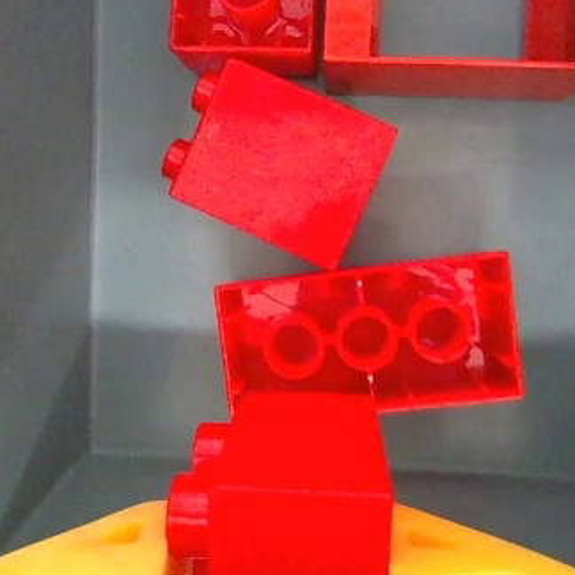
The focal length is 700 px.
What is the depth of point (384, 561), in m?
0.068
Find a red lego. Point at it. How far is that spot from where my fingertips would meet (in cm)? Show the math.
Where the fingertips would meet: at (274, 543), depth ≈ 9.3 cm
Red lego: at (284, 164), depth ≈ 14.1 cm
Ahead = object depth − fingertip depth = 14.1 − 9.3 = 4.8 cm
Right of the fingertips ≈ 0.3 cm
Down from the fingertips ≈ -5.9 cm
Total distance = √(ahead² + right² + down²) = √(4.8² + 0.3² + (-5.9)²) = 7.6 cm
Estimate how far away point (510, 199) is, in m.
0.168
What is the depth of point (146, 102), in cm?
17.6
